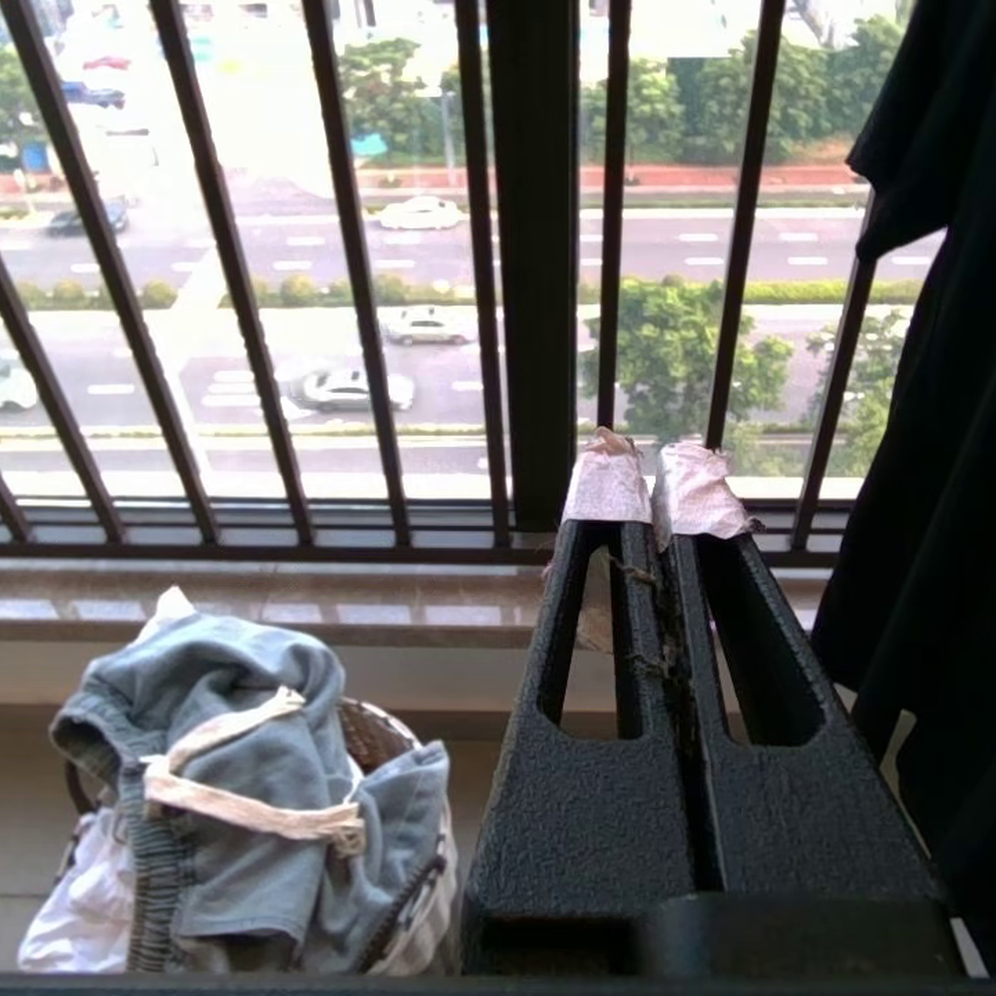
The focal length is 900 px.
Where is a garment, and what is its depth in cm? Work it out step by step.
Location: (256, 901)
Opposite edges: (117, 791), (445, 797)
Span in the image = √((445 − 117)² + (797 − 791)²) = 328 px
Real span ≈ 29.3 cm
Distance = focal length × real span ÷ span in the image = 900 × 29.3 ÷ 328 = 80.4 cm
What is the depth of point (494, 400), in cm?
105.6
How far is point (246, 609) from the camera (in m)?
1.17
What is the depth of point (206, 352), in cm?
101.4
